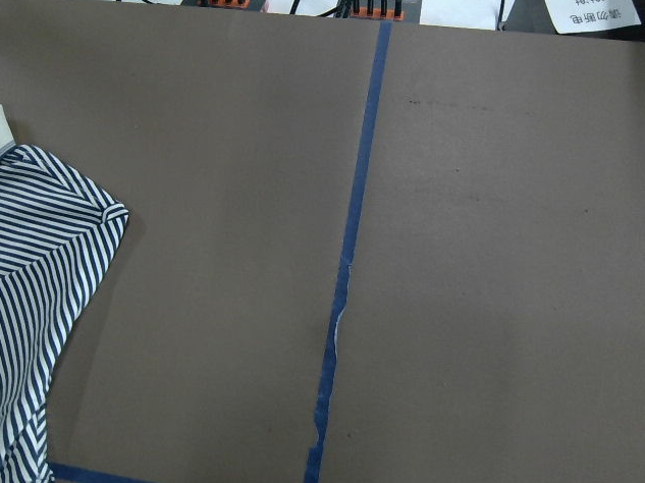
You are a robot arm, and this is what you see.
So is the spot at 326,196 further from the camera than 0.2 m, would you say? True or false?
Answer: true
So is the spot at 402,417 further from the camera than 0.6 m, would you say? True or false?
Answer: false
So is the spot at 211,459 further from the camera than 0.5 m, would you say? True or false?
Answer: false
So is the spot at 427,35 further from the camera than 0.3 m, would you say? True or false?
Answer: true
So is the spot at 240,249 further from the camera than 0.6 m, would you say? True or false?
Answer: false
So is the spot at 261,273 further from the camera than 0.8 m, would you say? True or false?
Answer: false
